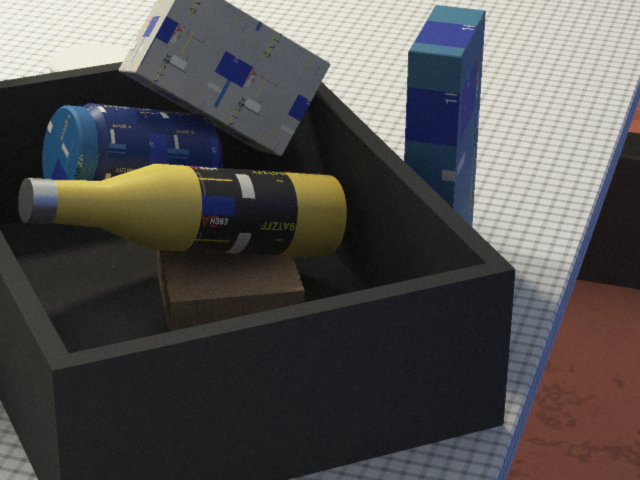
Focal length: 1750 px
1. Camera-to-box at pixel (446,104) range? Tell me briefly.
Looks like 122.4 cm.
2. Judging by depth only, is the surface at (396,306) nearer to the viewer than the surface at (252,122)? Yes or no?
Yes.
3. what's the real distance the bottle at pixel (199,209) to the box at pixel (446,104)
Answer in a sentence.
They're about 18.8 cm apart.
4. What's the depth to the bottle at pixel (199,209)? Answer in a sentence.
That's 119.9 cm.
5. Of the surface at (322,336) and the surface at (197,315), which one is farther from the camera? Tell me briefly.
The surface at (197,315).
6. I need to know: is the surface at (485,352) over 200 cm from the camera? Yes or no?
No.
